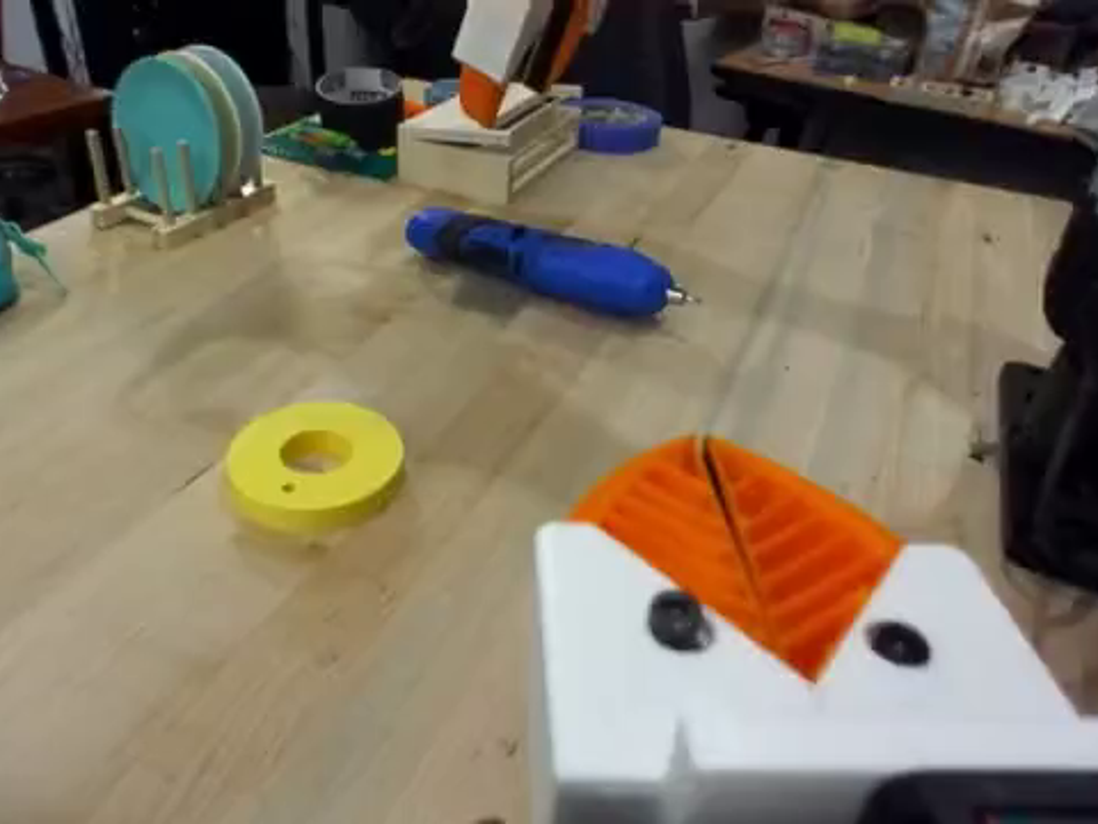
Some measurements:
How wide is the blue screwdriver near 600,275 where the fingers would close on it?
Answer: 4.4cm.
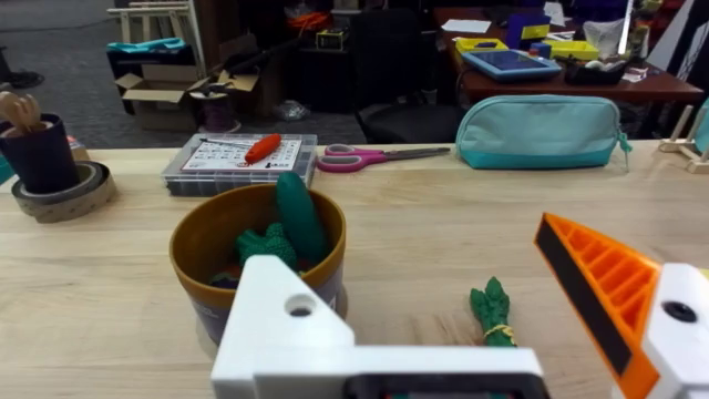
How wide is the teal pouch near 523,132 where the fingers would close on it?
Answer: 10.4cm.
